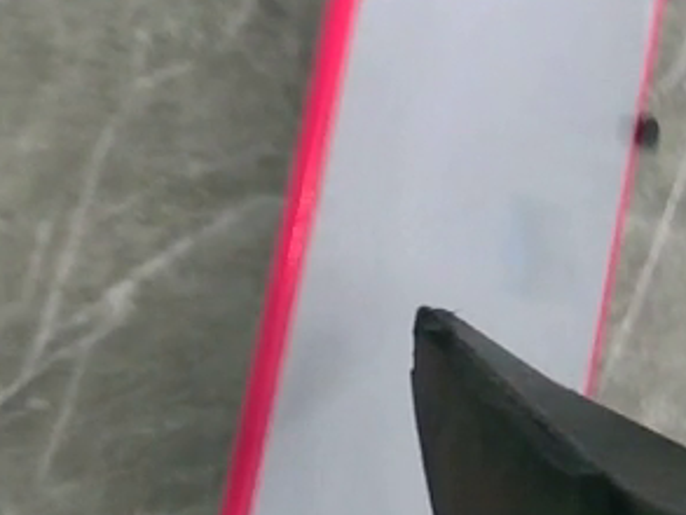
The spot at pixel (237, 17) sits 16.3 in from the camera.
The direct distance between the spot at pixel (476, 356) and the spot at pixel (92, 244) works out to 11.6 in.
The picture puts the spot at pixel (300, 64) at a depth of 16.8 in.
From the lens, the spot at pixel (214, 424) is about 16.3 in away.
